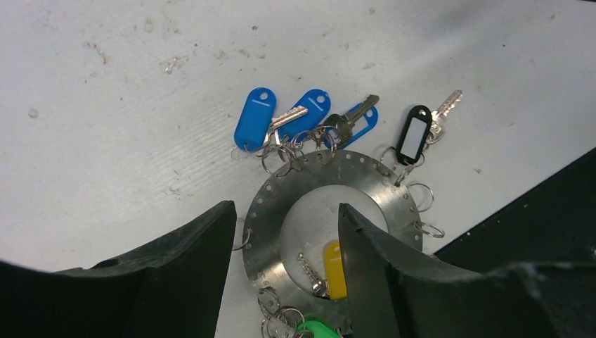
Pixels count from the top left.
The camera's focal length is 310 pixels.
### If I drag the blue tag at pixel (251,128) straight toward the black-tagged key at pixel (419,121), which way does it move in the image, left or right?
Right

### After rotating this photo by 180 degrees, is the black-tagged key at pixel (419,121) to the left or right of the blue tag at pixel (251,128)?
Left

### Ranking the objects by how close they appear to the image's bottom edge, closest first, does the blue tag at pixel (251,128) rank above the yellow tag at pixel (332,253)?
No

